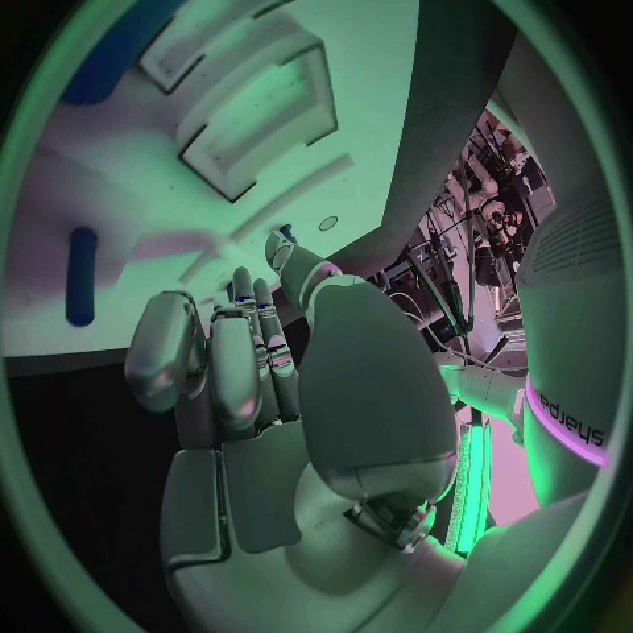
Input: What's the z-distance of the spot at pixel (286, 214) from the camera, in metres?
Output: 0.141 metres
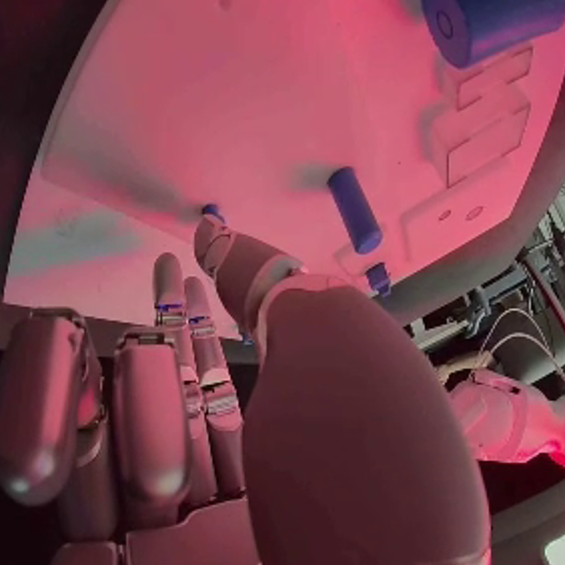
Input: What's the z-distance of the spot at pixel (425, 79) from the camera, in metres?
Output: 0.125 metres
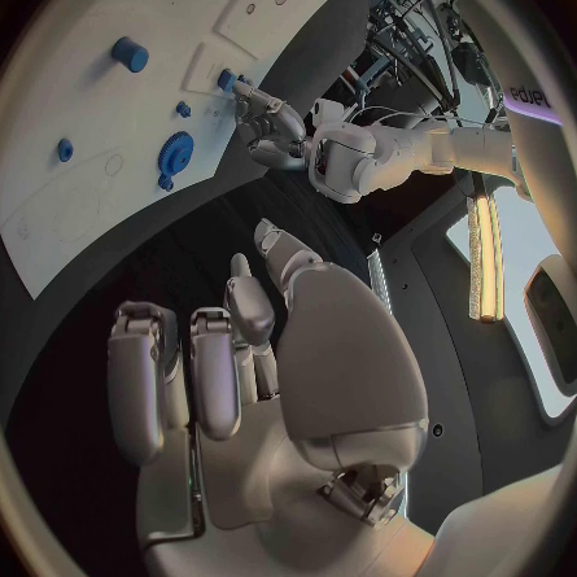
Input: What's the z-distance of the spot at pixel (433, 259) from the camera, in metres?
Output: 1.726 metres
